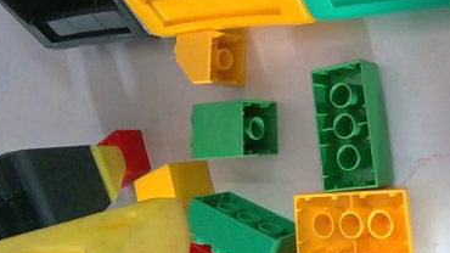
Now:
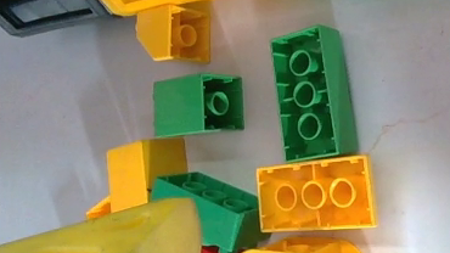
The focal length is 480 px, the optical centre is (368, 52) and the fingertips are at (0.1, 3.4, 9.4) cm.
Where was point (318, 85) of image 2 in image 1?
[358, 118]
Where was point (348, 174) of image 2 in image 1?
[386, 206]
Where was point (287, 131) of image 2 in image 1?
[326, 161]
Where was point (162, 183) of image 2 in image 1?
[197, 203]
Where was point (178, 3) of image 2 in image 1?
[218, 28]
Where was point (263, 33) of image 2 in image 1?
[300, 62]
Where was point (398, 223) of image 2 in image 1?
out of view
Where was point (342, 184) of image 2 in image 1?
[380, 215]
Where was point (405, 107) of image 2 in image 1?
[441, 142]
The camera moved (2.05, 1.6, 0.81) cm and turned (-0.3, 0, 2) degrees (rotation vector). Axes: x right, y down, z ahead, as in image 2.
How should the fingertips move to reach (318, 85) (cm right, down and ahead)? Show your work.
In image 1: (358, 118)
Lens distortion: small
With the camera's turn undone = (358, 118) rotated by (0.3, 0, -2) degrees = (360, 116)
Shift in x = 360 - 318 = 42 px
Pixels from centre = 360 - 368 = -8 px
Depth = (focal length * move right - pixels from centre * move ahead) / shift = (480 * 2.05 - (-8) * 0.81) / 42 = (984 - (-6.48)) / 42 = 990.48 / 42 = 23.6 cm
Right of the camera = (x - centre x) * depth / focal length = (318 - 368) * 23.6 / 480 = -2.5 cm
Down from the camera = (y - centre y) * depth / focal length = (85 - 52) * 23.6 / 480 = 1.6 cm
Offset = (right, down, depth) - fingertips = (-2.5, 1.6, 23.6) - (0.1, 3.4, 9.4) = (-2.6, -1.8, 14.2) cm
If I closed now, would that point be between the fingertips? no
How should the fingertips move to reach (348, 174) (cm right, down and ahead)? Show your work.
In image 1: (386, 206)
Lens distortion: small
With the camera's turn undone = (386, 206) rotated by (0.3, 0, -2) degrees = (391, 203)
Shift in x = 391 - 348 = 43 px
Pixels from centre = 391 - 368 = 23 px
Depth = (focal length * move right - pixels from centre * move ahead) / shift = (480 * 2.05 - 23 * 0.81) / 43 = (984 - 18.63) / 43 = 965.37 / 43 = 22.5 cm
Right of the camera = (x - centre x) * depth / focal length = (348 - 368) * 22.5 / 480 = -0.9 cm
Down from the camera = (y - centre y) * depth / focal length = (174 - 52) * 22.5 / 480 = 5.7 cm
Offset = (right, down, depth) - fingertips = (-0.9, 5.7, 22.5) - (0.1, 3.4, 9.4) = (-1.0, 2.3, 13.1) cm
If I closed now, would that point be between the fingertips? no
